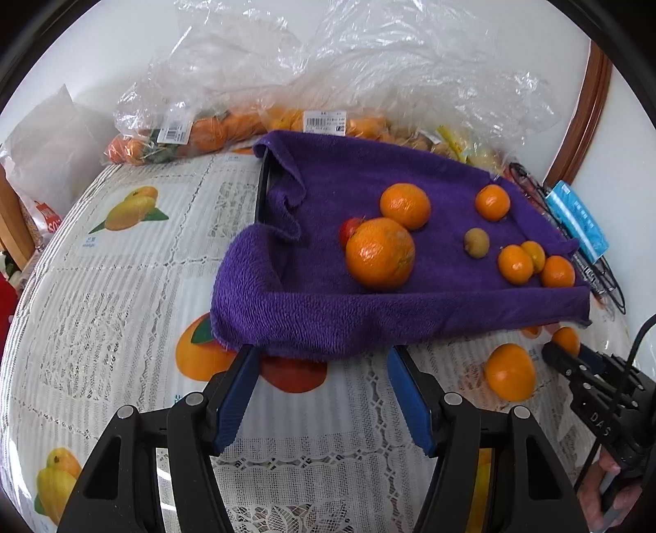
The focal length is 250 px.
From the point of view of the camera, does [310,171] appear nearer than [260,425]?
No

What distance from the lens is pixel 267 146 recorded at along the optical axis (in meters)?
0.194

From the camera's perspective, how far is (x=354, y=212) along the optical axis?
0.199 metres

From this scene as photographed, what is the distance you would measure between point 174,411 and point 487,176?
38.3cm

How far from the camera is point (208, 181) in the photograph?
20.8 cm

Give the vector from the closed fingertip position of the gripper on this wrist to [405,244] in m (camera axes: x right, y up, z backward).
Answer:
(0.045, 0.057, -0.001)

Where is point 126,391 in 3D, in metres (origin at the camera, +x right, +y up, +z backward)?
(-0.104, -0.056, -0.093)

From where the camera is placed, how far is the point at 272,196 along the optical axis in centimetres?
15.5

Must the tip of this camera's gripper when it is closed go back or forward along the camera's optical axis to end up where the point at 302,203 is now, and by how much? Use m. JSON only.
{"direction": "forward", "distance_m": 0.065}

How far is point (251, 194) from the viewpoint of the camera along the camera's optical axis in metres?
0.203

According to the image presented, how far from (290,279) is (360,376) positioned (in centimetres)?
6.7

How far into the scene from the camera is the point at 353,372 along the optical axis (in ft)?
0.408

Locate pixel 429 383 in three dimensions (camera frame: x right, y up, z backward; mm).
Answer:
(39, -37, -83)

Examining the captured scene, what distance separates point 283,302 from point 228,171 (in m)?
0.188

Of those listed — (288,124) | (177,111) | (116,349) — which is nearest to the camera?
(116,349)

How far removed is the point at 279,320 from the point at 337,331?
25 millimetres

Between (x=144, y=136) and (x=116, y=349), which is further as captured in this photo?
(x=144, y=136)

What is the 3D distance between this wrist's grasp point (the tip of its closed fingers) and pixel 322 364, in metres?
0.008

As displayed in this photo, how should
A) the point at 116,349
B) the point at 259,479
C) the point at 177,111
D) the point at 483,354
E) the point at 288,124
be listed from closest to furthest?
the point at 259,479 → the point at 116,349 → the point at 483,354 → the point at 177,111 → the point at 288,124

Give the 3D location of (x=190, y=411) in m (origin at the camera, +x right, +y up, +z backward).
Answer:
(-0.042, -0.040, -0.064)

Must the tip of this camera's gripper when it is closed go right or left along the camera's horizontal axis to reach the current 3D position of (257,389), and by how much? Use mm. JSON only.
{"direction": "left", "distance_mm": 32}

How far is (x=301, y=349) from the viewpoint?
0.365 ft

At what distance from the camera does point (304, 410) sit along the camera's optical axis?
10.9cm

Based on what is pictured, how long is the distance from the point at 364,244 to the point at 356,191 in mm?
113

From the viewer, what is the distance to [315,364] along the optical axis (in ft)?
0.409

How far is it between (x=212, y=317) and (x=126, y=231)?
130 millimetres
